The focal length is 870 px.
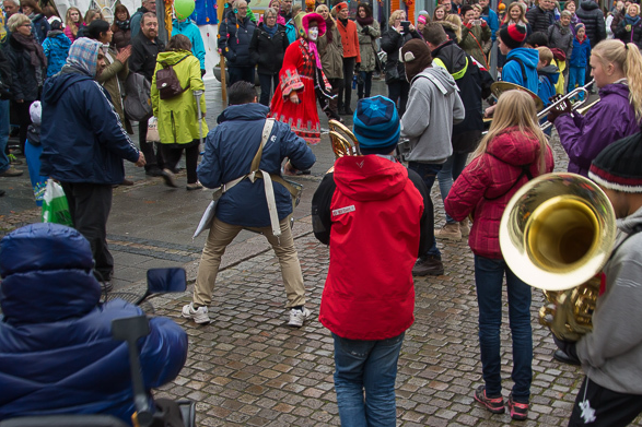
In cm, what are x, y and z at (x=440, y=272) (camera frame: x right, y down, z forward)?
(100, 50, 727)

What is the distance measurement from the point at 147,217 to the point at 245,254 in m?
1.74

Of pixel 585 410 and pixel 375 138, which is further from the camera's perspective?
pixel 375 138

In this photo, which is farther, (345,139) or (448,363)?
(448,363)

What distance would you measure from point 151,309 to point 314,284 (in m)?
1.37

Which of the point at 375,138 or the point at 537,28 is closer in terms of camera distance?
the point at 375,138

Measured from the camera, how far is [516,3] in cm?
1328

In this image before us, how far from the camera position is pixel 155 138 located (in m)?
10.3

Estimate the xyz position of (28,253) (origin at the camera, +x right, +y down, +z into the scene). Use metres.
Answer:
(-0.95, 0.13, 2.91)

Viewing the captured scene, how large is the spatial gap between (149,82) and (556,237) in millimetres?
8505

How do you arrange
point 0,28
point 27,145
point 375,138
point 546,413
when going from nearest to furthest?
1. point 375,138
2. point 546,413
3. point 27,145
4. point 0,28

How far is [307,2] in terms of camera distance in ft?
47.6

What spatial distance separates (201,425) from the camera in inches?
190

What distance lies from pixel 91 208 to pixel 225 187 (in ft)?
4.33

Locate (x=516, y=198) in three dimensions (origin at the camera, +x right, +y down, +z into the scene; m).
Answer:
(0.76, -0.06, 3.34)

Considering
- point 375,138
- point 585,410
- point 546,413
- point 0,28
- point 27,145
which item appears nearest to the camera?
point 585,410

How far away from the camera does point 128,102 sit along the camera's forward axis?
10.4m

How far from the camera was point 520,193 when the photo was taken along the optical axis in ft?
11.0

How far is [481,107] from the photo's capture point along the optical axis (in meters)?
9.44

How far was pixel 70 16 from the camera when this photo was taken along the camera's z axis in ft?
43.7

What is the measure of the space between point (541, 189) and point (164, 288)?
146 cm

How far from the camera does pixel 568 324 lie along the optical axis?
3296mm

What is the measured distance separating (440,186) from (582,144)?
107 inches
